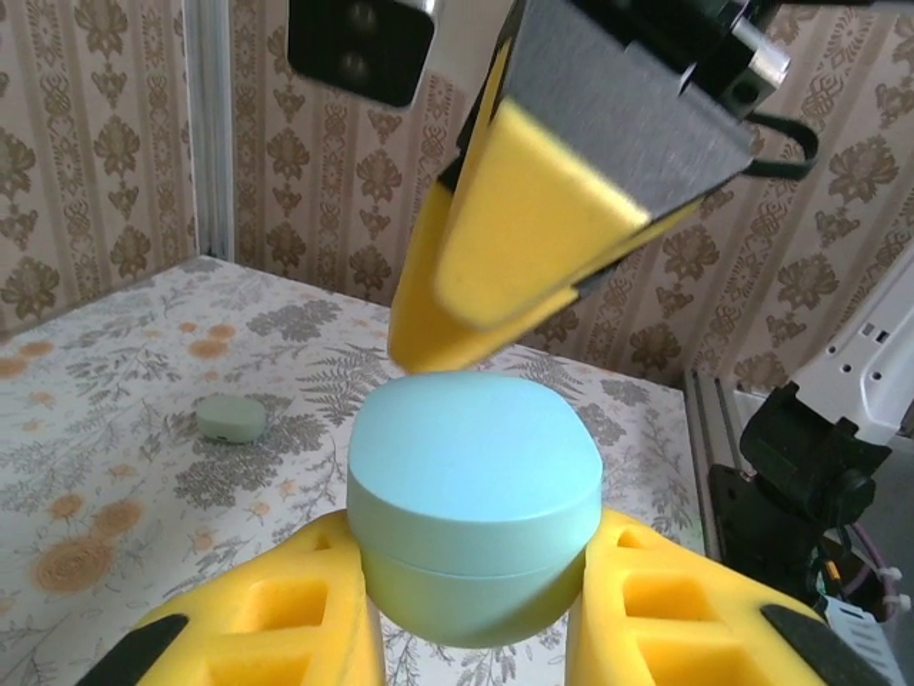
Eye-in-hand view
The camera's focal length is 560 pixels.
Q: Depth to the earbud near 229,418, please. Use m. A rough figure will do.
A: 0.48
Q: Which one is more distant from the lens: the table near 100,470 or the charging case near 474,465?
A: table
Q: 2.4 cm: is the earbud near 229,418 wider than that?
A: Yes.
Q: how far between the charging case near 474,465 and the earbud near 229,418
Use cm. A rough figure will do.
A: 46
